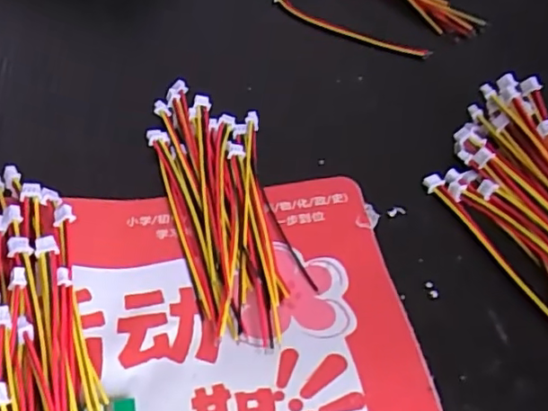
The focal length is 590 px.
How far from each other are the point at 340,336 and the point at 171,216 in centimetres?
6.2

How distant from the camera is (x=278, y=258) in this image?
0.165 metres

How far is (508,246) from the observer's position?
16.9 centimetres

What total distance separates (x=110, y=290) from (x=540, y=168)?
0.427ft

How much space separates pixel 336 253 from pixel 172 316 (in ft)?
0.158

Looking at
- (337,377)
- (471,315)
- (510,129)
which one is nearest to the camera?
(337,377)

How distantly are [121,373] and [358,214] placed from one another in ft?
0.258

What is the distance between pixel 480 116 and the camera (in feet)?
0.630

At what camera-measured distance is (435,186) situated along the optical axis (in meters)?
0.182

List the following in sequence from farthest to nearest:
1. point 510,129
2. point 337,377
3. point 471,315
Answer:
point 510,129
point 471,315
point 337,377

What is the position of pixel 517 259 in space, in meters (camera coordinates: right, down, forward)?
(0.068, 0.015, 0.167)

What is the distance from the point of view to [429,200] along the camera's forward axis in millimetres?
184

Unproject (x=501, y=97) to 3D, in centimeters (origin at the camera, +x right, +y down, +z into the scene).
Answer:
(7.1, -3.3, 18.5)

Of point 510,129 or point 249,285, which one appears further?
point 510,129

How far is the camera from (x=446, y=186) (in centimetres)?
18.1

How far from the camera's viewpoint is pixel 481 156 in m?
0.180

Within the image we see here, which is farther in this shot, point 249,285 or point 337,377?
point 249,285

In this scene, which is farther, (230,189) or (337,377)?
(230,189)

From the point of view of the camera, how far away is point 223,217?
173mm

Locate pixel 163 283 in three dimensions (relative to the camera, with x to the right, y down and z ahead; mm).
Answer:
(-30, 21, 160)

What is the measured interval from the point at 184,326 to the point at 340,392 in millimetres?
43

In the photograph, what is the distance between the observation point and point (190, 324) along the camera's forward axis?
5.95 inches

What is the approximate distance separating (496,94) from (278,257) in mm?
87
